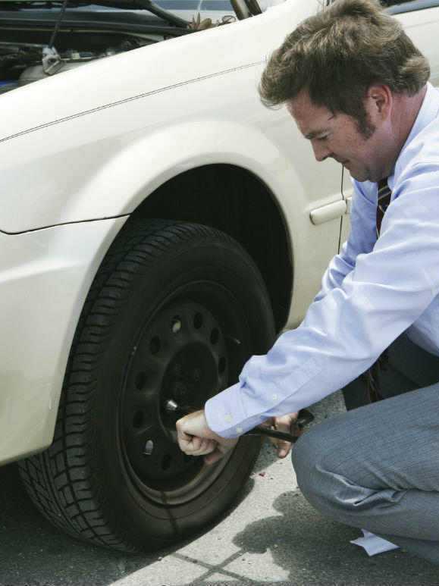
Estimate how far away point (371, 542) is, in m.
2.482
